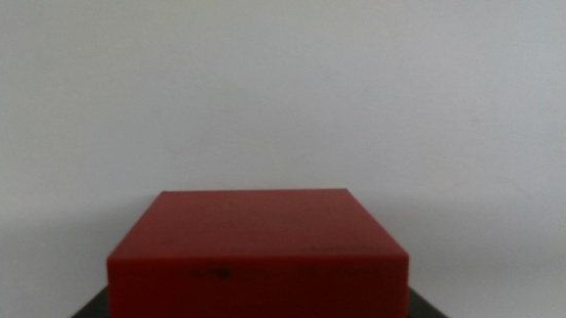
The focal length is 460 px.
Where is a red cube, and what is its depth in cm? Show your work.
Position in the image: (257, 273)
Endpoints: (108, 274), (407, 274)
Span in the image = 407 - 108 = 299 px
True span ~ 5.2 cm
Depth = focal length * true span / span in the image = 460 * 5.2 / 299 = 8.0 cm
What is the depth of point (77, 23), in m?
0.121
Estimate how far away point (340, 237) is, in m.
0.088
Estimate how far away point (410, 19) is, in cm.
12.5
